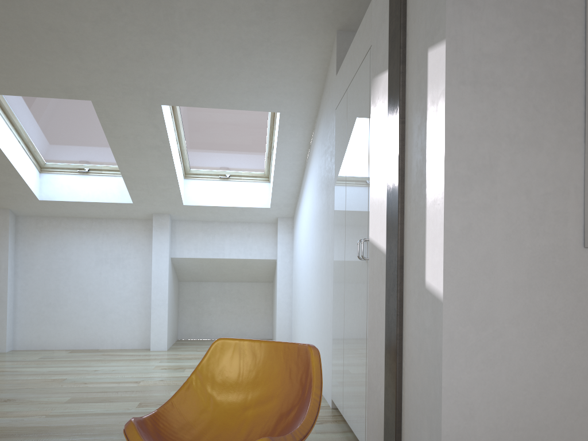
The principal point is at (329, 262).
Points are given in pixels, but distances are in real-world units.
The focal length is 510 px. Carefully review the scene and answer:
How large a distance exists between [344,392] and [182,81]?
2876mm

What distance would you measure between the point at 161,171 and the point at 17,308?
104 inches

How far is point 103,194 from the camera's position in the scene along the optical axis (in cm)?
608

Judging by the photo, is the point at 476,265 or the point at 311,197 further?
the point at 311,197

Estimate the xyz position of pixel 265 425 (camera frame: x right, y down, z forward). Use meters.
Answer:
(-0.26, 0.67, 2.10)

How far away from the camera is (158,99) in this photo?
447cm

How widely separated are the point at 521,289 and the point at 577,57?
643mm

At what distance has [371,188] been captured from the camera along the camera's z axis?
2.06 m

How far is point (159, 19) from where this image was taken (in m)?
3.69

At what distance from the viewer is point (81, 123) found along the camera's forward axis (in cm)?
532

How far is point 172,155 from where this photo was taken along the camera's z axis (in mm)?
5260

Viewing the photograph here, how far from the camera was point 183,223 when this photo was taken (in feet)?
21.7

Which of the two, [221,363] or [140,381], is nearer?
[221,363]

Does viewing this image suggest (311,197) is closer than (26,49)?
No

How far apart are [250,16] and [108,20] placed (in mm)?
1021

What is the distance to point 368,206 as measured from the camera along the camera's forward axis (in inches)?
108

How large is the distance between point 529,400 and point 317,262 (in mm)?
3376

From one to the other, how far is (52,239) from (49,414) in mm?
3453

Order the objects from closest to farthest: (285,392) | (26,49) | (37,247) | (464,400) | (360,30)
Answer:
1. (464,400)
2. (285,392)
3. (360,30)
4. (26,49)
5. (37,247)

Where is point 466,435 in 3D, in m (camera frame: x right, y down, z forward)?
(0.35, 0.44, 1.30)

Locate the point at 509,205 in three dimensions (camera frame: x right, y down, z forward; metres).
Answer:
(0.47, -0.15, 1.33)

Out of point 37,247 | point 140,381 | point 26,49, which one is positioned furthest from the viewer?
point 37,247

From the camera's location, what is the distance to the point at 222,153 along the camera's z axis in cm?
592
